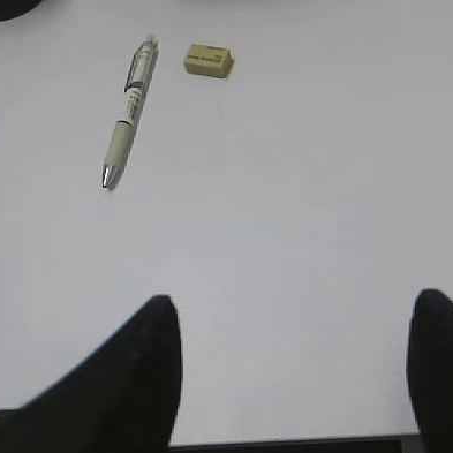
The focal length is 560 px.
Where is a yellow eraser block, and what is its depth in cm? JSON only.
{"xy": [205, 60], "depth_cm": 43.2}
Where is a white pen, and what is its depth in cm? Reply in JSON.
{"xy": [144, 58], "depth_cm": 44.4}
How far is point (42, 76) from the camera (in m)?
0.45
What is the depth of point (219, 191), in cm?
38.4
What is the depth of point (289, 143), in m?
0.40
